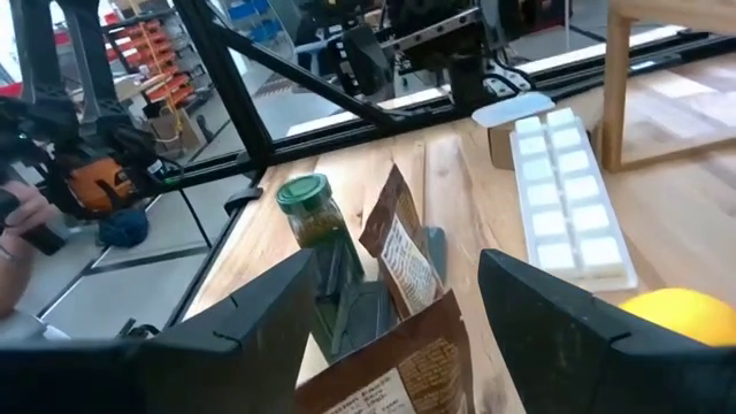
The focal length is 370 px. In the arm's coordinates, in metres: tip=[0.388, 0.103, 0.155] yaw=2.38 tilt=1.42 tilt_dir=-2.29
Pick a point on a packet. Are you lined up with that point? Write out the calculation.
Packet: at (405, 375)
Spot straight below the gripper: below the image
Offset right in the image ≈ -0.013 m
Offset up in the image ≈ 0.011 m
Image right, in the arm's axes = (cos(yaw), sin(yaw)) = (cos(2.38), sin(2.38)) = (-0.724, 0.690)
Image up, in the arm's axes = (-sin(yaw), cos(yaw)) = (-0.690, -0.724)
Move = offset right × image right + offset up × image up = -0.013 × (-0.724, 0.690) + 0.011 × (-0.690, -0.724) = (0.002, -0.017) m
Target = tip + move = (0.388, 0.103) + (0.002, -0.017) = (0.390, 0.086) m
Distance to move = √(0.002² + (-0.017)²) = 0.017 m
Lined up (within 0.02 m)? 0.017 < 0.02, so yes
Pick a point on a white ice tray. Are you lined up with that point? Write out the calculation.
White ice tray: at (576, 246)
Spot straight below the gripper: below the image
Offset right in the image ≈ 0.110 m
Offset up in the image ≈ 0.134 m
Image right, in the arm's axes = (cos(yaw), sin(yaw)) = (cos(2.38), sin(2.38)) = (-0.724, 0.690)
Image up, in the arm's axes = (-sin(yaw), cos(yaw)) = (-0.690, -0.724)
Move = offset right × image right + offset up × image up = 0.110 × (-0.724, 0.690) + 0.134 × (-0.690, -0.724) = (-0.172, -0.021) m
Target = tip + move = (0.388, 0.103) + (-0.172, -0.021) = (0.216, 0.082) m
Distance to move = √((-0.172)² + (-0.021)²) = 0.173 m
Lined up (within 0.02 m)? 0.173 ≥ 0.02, so no
